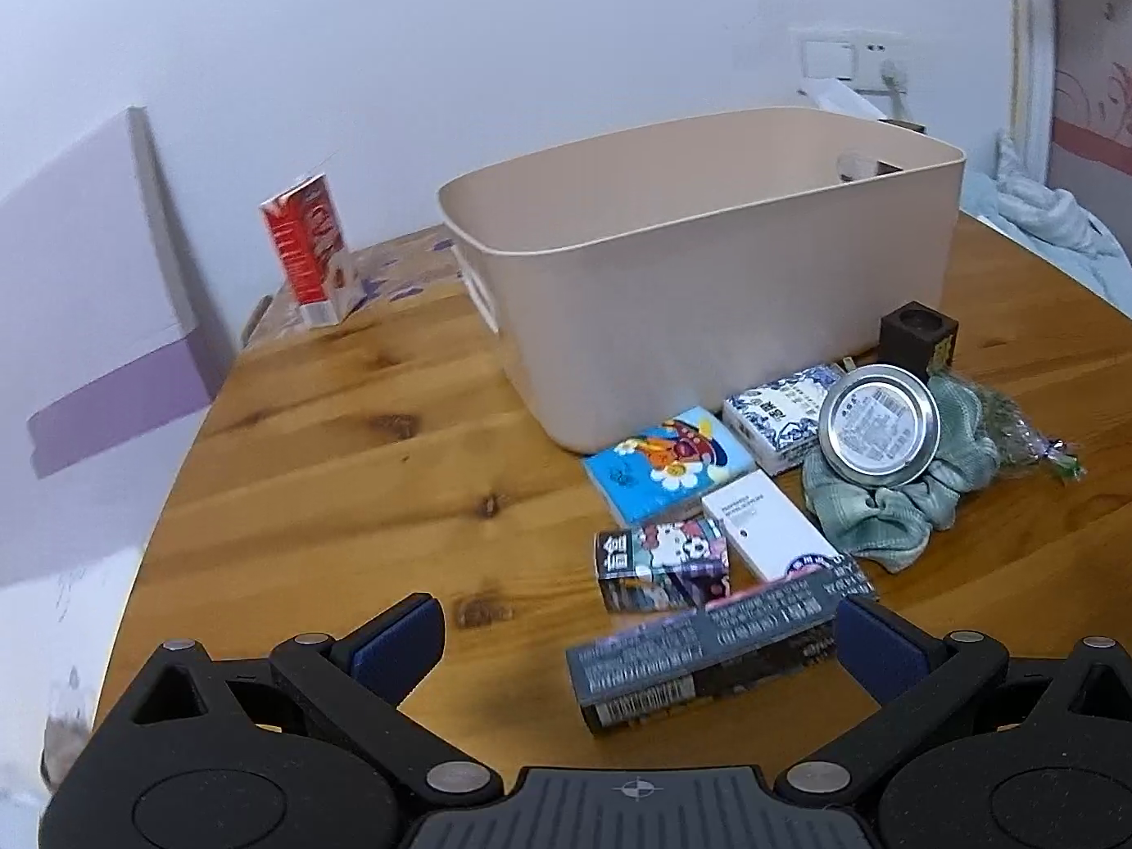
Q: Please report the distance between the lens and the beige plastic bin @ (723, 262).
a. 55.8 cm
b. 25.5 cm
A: b.
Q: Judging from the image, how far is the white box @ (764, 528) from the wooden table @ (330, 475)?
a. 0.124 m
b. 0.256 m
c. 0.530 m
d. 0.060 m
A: b.
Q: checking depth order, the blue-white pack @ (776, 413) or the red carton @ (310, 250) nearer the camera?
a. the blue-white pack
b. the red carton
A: a.
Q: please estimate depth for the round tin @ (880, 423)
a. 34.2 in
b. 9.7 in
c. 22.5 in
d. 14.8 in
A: b.
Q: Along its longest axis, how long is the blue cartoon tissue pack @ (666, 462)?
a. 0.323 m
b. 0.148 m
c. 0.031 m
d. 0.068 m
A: d.
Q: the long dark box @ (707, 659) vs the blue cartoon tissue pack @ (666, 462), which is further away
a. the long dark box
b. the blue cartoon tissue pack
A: b.
